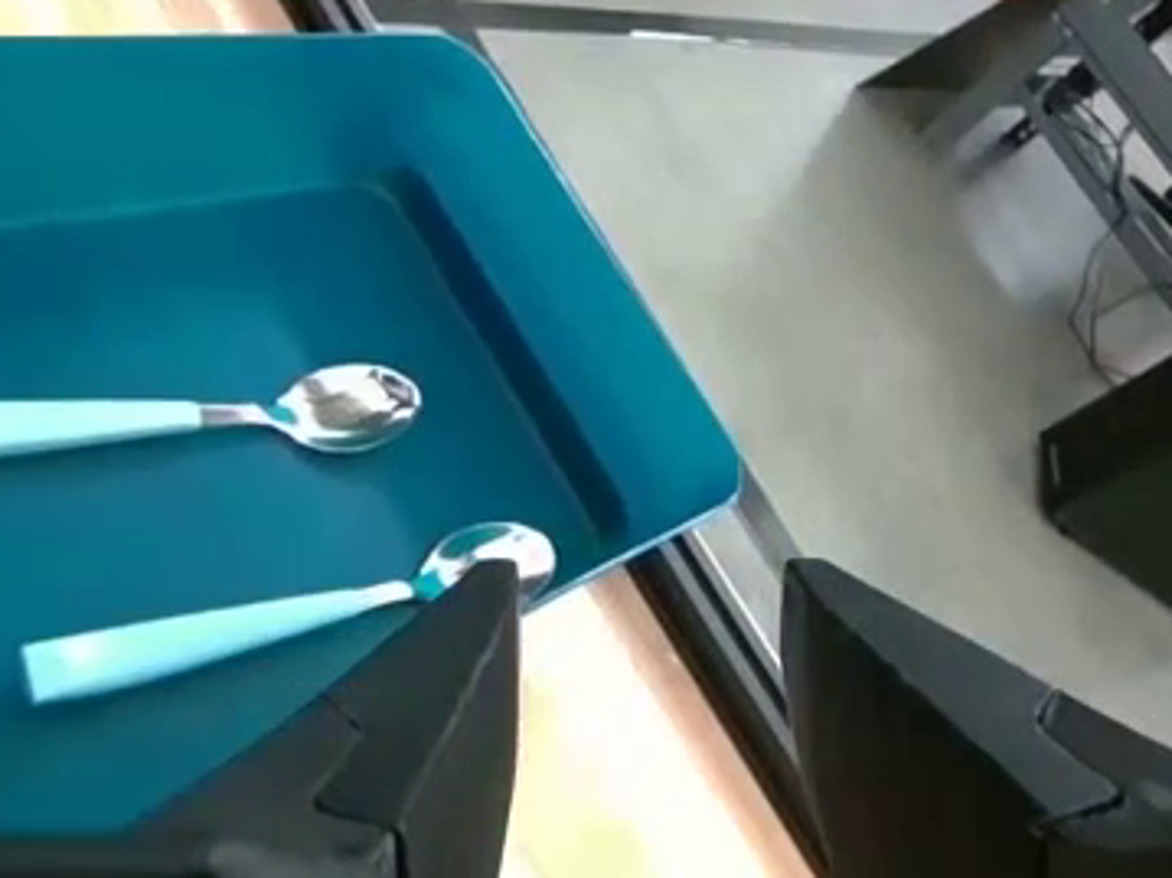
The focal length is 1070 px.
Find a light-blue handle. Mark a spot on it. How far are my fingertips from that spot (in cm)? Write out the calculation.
Where the fingertips would meet: at (679, 610), depth ~ 10.9 cm
Light-blue handle: at (112, 657), depth ~ 25.3 cm
Forward = object depth - fingertip depth = 25.3 - 10.9 = 14.4 cm
Right of the fingertips ~ -12.1 cm
Down from the fingertips ~ 3.6 cm
Total distance = sqrt(forward**2 + right**2 + down**2) = sqrt(14.4**2 + (-12.1)**2 + 3.6**2) = 19.2 cm
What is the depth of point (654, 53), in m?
2.285
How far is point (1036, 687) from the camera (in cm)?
7.8
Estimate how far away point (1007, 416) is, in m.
2.346
